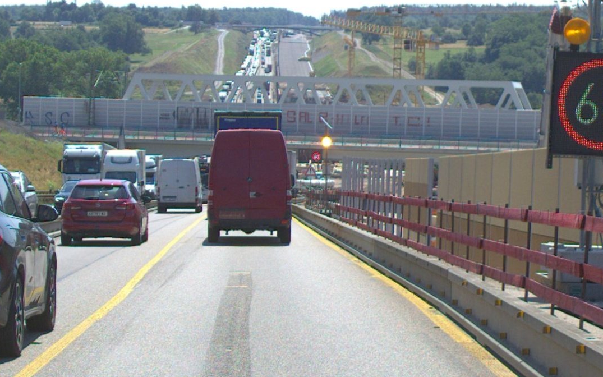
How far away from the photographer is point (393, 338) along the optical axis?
1812cm

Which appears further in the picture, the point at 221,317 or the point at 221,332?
the point at 221,317

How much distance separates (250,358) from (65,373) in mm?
1911

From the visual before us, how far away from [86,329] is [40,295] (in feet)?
7.96

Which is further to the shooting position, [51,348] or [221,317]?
[221,317]

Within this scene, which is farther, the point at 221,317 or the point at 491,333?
the point at 221,317

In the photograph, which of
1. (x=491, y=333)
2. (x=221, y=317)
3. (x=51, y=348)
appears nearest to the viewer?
(x=51, y=348)

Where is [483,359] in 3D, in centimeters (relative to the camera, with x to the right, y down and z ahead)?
(152, 142, 1611)

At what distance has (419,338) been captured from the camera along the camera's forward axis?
18133mm

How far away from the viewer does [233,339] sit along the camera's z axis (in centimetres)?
1766

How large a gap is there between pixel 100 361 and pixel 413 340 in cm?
358

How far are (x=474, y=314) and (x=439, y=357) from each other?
3.60 metres

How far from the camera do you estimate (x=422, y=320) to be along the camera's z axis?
2018cm

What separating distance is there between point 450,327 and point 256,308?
3.05 m

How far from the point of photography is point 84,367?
15.0 m

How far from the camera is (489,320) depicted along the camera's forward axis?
1867 cm

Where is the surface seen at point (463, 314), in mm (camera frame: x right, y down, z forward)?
(1771, 1365, 20987)

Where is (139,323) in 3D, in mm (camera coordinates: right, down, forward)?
(-1644, 1360, 19508)

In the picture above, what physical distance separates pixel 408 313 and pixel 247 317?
1837mm

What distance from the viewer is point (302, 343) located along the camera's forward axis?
686 inches

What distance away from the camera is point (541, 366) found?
14400 millimetres

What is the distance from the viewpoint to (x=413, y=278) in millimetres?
28048

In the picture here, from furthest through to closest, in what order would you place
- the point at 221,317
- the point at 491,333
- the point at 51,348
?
the point at 221,317
the point at 491,333
the point at 51,348
